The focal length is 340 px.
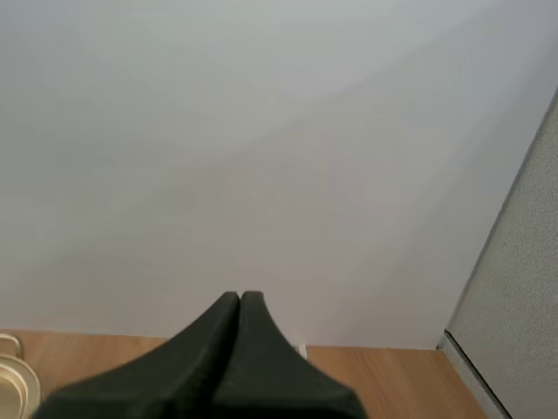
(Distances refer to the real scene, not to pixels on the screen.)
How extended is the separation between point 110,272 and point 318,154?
13.49 inches

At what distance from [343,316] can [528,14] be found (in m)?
0.479

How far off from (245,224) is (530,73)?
16.43 inches

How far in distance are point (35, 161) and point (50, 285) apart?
0.622 ft

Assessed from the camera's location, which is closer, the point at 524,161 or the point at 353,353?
the point at 524,161

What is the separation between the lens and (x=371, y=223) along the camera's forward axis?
49.4 cm

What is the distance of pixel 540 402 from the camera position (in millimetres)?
430

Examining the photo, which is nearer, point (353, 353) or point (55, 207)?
point (55, 207)

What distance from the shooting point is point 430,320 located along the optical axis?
23.25 inches

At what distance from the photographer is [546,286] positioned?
43.2 cm

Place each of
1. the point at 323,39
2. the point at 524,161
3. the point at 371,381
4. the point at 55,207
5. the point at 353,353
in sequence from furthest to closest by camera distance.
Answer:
the point at 353,353 > the point at 371,381 > the point at 524,161 > the point at 55,207 > the point at 323,39

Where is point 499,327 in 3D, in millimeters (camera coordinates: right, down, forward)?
(325, 171, 499)

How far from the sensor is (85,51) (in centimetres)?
36.5

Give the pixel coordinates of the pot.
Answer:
(11,382)

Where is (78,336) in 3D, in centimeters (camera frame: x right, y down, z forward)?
(-31.7, 19.3, 52.2)

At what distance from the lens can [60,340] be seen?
1.680ft

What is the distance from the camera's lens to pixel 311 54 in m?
0.388

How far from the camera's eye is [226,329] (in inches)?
3.43
